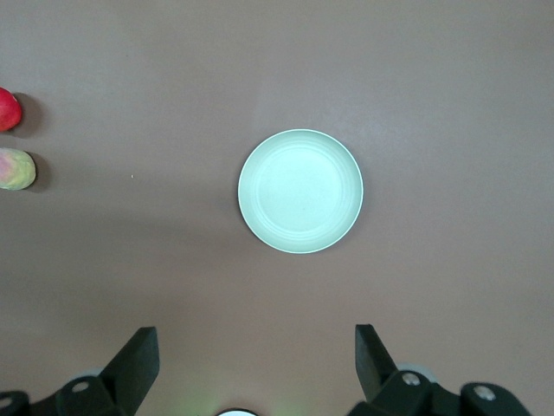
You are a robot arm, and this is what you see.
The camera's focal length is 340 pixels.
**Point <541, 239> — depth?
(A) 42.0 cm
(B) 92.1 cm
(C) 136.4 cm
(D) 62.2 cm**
(D)

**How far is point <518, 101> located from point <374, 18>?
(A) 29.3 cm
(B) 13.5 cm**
(A)

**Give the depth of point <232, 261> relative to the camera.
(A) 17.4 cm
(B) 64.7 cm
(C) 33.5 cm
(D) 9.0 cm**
(B)

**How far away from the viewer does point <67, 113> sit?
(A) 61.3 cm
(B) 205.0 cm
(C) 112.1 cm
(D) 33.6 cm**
(A)

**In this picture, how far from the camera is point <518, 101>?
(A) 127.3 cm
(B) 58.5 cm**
(B)

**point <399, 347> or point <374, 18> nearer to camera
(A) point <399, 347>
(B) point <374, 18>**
(B)

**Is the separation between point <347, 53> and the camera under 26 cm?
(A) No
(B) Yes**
(A)

